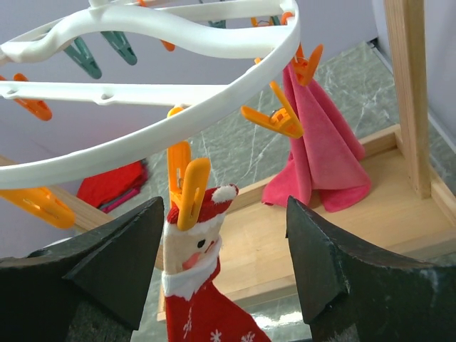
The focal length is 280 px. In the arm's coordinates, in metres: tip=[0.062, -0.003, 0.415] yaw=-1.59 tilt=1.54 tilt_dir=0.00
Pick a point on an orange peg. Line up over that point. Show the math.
Orange peg: pixel (186, 187)
Where the gripper would land: (363, 323)
Offset right in the picture ~ -0.020 m
Offset up in the picture ~ 0.013 m
Picture right, in the arm's axes = (cos(yaw), sin(yaw)) = (cos(-1.59), sin(-1.59)) = (-0.019, -1.000)
Picture up, in the arm's axes = (-sin(yaw), cos(yaw)) = (1.000, -0.019)
Move = offset right * picture right + offset up * picture up = -0.020 * (-0.019, -1.000) + 0.013 * (1.000, -0.019) = (0.013, 0.020) m
New position = tip + move = (0.062, -0.003) + (0.013, 0.020) = (0.075, 0.017) m
Length of the move = sqrt(0.013**2 + 0.020**2) = 0.024 m
Lined up to begin with (within 0.02 m)? 0.024 >= 0.02, so no
